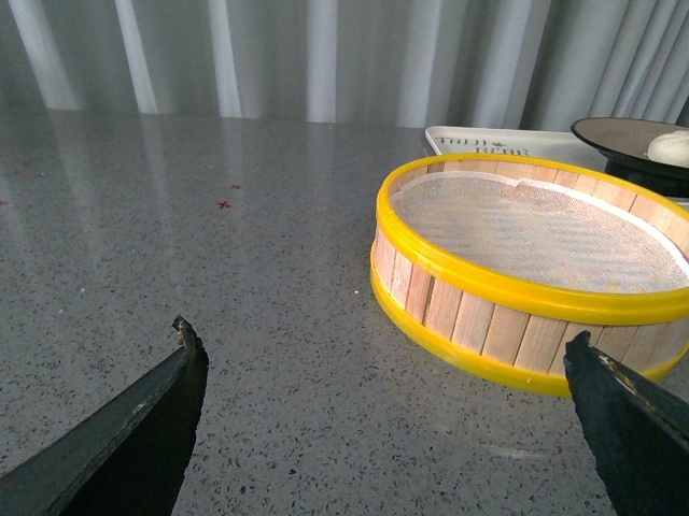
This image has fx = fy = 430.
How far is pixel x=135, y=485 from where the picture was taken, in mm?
71 millimeters
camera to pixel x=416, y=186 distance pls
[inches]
14.2 inches
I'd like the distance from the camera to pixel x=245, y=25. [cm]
63.7 centimeters
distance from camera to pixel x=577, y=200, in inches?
14.7 inches
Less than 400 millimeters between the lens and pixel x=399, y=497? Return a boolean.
true
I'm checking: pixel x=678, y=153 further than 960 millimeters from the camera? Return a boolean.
false
